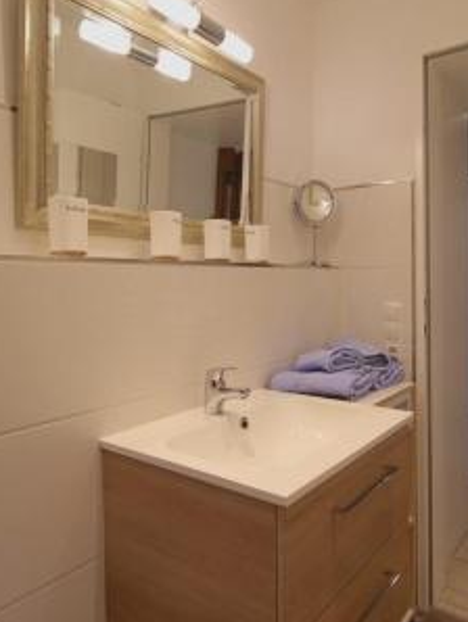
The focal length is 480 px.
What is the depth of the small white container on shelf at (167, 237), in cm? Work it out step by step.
Endpoints: (165, 210), (165, 259)
True size ≈ 13.3 cm
Size in pixels = 259 - 210 = 49 px
Depth = focal length * true size / size in pixels = 480 * 13.3 / 49 = 130.3 cm
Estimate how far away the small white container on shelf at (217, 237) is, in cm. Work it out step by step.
Endpoints: (217, 218), (217, 260)
True size ≈ 12.8 cm
Size in pixels = 260 - 218 = 42 px
Depth = focal length * true size / size in pixels = 480 * 12.8 / 42 = 146.3 cm
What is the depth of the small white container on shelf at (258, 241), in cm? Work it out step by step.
Endpoints: (256, 224), (256, 262)
True size ≈ 12.8 cm
Size in pixels = 262 - 224 = 38 px
Depth = focal length * true size / size in pixels = 480 * 12.8 / 38 = 161.7 cm
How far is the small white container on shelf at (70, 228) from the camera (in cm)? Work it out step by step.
Endpoints: (68, 195), (68, 254)
True size ≈ 13.3 cm
Size in pixels = 254 - 195 = 59 px
Depth = focal length * true size / size in pixels = 480 * 13.3 / 59 = 108.2 cm
